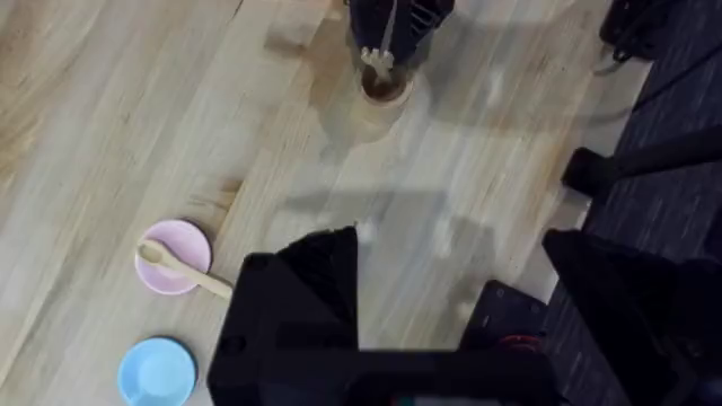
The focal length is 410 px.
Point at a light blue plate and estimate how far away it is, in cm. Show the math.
Position in the image: (156, 371)
Edges: (119, 371), (195, 371)
Apparent size = 195 − 119 = 76 px
Real size ≈ 7.9 cm
Depth = focal length × real size ÷ apparent size = 410 × 7.9 ÷ 76 = 42.6 cm
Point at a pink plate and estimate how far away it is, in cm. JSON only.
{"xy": [176, 232], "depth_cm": 43.8}
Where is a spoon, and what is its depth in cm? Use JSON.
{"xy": [153, 253], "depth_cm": 43.0}
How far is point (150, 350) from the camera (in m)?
0.432
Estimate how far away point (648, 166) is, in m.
0.345
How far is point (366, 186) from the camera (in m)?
0.452
